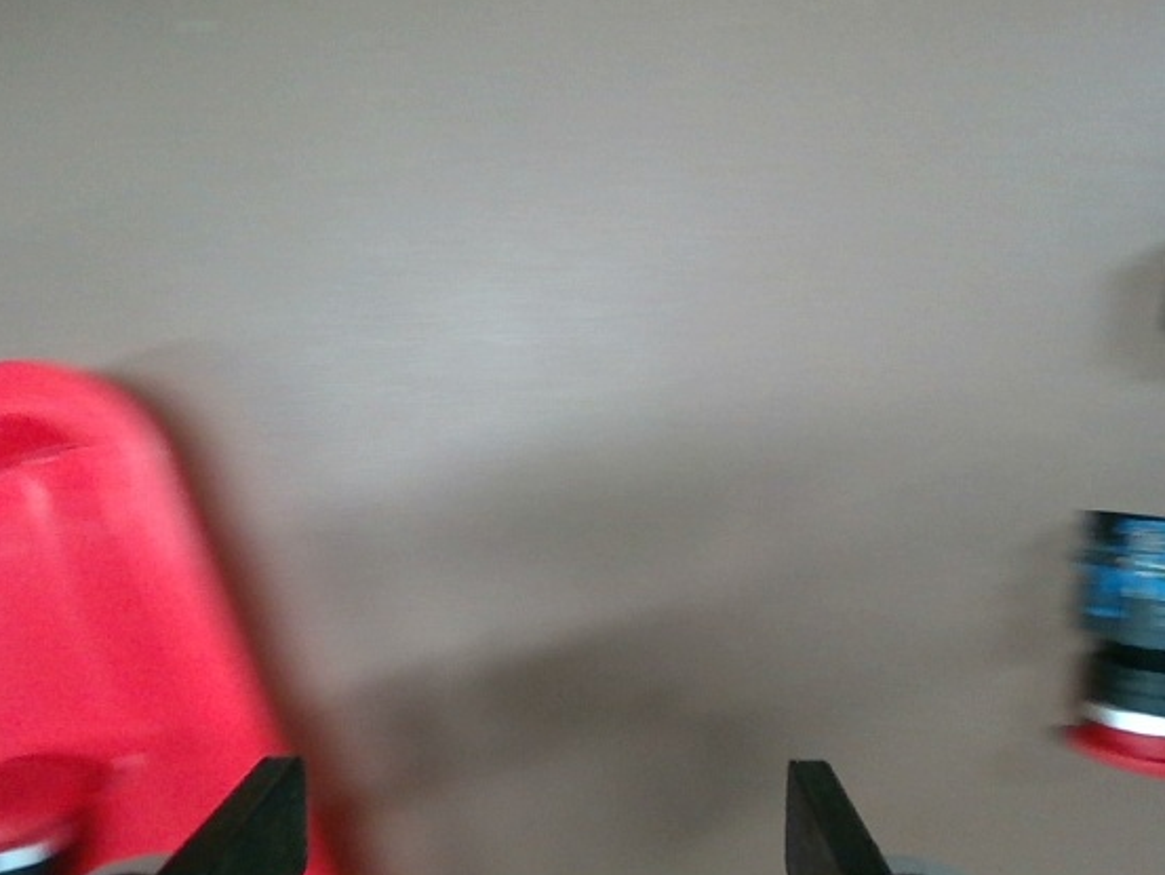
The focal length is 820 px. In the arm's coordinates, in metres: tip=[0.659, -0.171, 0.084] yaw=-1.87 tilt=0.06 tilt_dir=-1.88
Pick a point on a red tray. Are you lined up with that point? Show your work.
Red tray: pixel (81, 633)
Where the gripper would land: (551, 641)
Offset right in the picture ≈ -0.142 m
Offset up in the picture ≈ 0.008 m
Picture right, in the arm's axes = (cos(yaw), sin(yaw)) = (cos(-1.87), sin(-1.87)) = (-0.295, -0.956)
Picture up, in the arm's axes = (-sin(yaw), cos(yaw)) = (0.956, -0.295)
Move = offset right * picture right + offset up * picture up = -0.142 * (-0.295, -0.956) + 0.008 * (0.956, -0.295) = (0.050, 0.133) m
New position = tip + move = (0.659, -0.171) + (0.050, 0.133) = (0.709, -0.038) m
Length of the move = sqrt(0.050^2 + 0.133^2) = 0.142 m
Lined up (within 0.02 m)? 0.142 >= 0.02, so no
